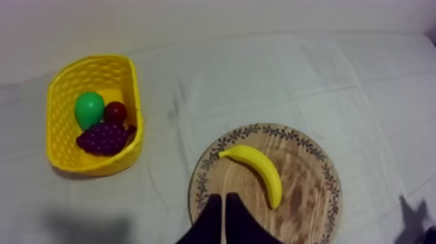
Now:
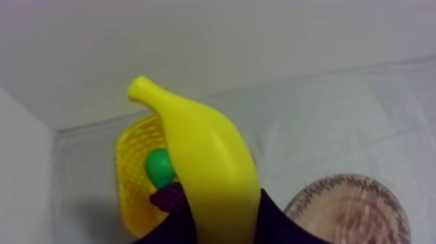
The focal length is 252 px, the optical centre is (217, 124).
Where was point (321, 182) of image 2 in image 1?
[235, 131]
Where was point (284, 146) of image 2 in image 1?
[198, 99]
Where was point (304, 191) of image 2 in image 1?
[218, 140]
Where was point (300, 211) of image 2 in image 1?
[214, 160]
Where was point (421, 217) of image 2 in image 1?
[350, 167]
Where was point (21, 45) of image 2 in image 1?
out of view
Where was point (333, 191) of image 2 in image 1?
[248, 140]
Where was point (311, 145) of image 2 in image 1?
[226, 97]
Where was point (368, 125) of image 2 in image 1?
[287, 79]
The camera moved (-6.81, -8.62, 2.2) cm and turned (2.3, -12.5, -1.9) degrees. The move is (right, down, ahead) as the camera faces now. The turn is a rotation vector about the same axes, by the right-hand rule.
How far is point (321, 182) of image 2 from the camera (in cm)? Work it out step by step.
Match in image 1: (235, 131)
Lens distortion: too large to triangulate
Depth by eye ≈ 49.9 cm
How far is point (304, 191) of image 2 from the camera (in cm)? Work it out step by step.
Match in image 1: (218, 140)
Lens distortion: too large to triangulate
Depth by eye ≈ 49.8 cm
